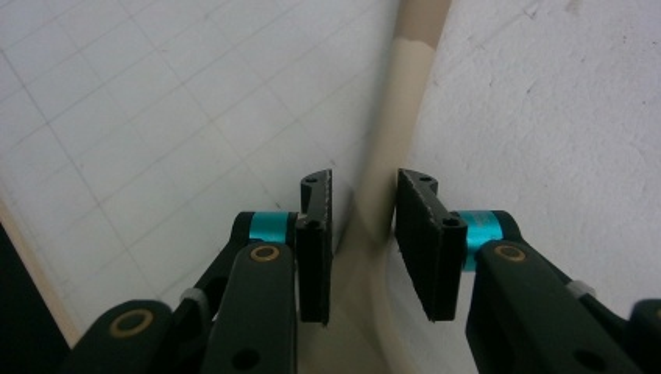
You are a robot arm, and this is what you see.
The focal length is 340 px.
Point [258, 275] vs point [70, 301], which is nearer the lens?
point [258, 275]
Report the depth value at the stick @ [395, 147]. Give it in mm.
115 millimetres
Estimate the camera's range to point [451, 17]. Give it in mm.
129 millimetres
